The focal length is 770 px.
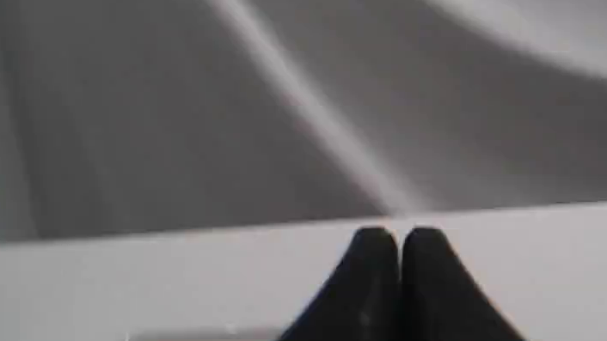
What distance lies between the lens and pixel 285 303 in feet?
1.97

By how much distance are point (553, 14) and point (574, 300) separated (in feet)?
1.04

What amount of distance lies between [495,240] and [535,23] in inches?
9.28

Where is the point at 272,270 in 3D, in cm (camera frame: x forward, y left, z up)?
(65.1, 2.5, -8.2)

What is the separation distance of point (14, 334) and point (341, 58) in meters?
0.39

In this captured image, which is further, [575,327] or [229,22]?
[229,22]

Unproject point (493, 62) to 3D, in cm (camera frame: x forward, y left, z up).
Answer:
(77.1, -19.4, 11.1)

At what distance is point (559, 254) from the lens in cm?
63.1

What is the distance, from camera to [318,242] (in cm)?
69.2

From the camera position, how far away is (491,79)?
0.78 metres

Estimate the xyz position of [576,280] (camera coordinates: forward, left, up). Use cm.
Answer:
(59.0, -21.3, -8.7)

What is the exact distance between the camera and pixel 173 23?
2.573 ft

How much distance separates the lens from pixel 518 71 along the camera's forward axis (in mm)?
772

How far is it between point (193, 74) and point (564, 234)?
40.1 centimetres

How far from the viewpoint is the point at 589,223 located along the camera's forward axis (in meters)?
0.68

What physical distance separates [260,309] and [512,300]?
190 mm

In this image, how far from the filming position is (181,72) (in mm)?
804

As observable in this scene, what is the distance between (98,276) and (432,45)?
1.248 feet

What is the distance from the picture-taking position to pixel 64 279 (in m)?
0.67
